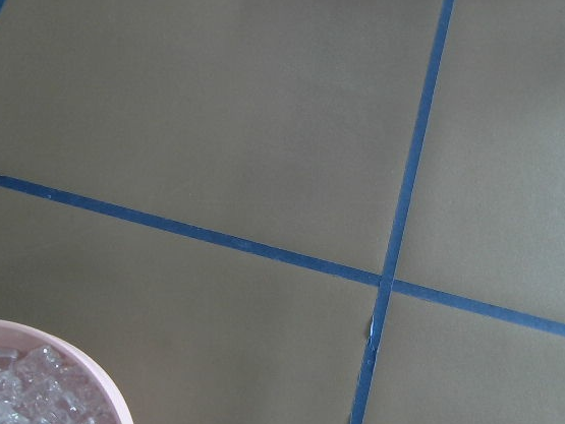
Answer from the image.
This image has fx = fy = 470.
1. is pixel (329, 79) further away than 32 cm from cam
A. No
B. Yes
B.
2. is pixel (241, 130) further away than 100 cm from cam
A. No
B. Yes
A.
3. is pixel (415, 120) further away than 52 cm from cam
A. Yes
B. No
B.
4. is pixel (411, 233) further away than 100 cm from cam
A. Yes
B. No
B.
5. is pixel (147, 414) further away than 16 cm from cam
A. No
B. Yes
B.
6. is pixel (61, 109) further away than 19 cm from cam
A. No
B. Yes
B.
